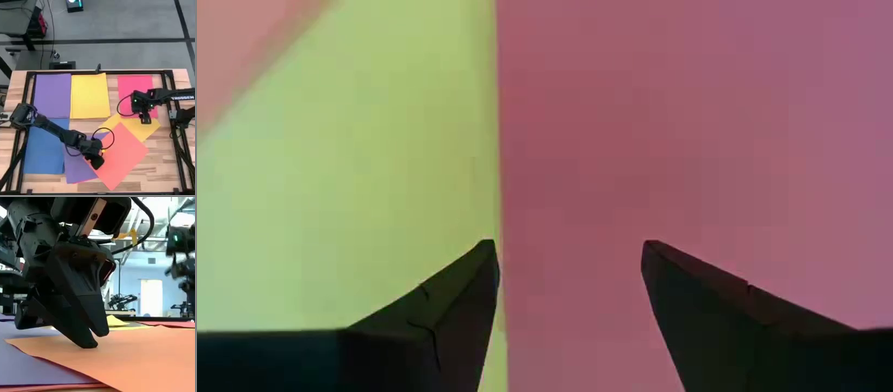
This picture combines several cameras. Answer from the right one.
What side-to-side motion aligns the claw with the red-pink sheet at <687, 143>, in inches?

For the red-pink sheet at <687, 143>: 1.7 in to the right.

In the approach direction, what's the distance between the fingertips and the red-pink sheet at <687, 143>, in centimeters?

Around 3.3 cm to go.

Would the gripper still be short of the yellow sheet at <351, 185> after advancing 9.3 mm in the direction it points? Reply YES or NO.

YES

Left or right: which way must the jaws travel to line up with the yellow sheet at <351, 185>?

Left, no doubt.

